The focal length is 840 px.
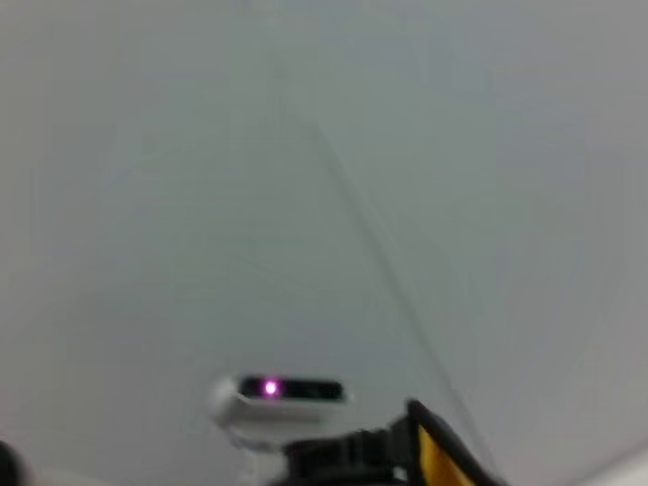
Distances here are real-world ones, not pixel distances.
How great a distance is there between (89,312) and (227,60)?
0.269m

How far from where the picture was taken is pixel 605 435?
0.812 m

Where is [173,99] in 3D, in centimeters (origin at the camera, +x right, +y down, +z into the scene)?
(-14.2, -13.6, 79.1)

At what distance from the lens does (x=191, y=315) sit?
2.583 ft

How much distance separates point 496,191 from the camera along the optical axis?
2.659 feet

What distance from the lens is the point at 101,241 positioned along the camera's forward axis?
78.2 centimetres

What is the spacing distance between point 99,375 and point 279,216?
0.222 meters

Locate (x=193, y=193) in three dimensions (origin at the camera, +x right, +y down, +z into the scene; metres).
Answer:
(-0.123, -0.047, 0.790)

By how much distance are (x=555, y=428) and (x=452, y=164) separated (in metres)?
0.273

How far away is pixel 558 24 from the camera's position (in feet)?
2.678

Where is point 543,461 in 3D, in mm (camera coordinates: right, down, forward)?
(210, 210, 809)

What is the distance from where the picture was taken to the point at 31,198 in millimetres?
779

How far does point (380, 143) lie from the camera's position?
0.804m

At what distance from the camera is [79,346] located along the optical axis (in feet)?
2.558

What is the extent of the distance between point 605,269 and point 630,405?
133 mm

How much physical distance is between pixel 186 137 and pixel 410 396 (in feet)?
1.067

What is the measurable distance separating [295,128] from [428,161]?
0.132 metres

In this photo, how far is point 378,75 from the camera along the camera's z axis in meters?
0.805
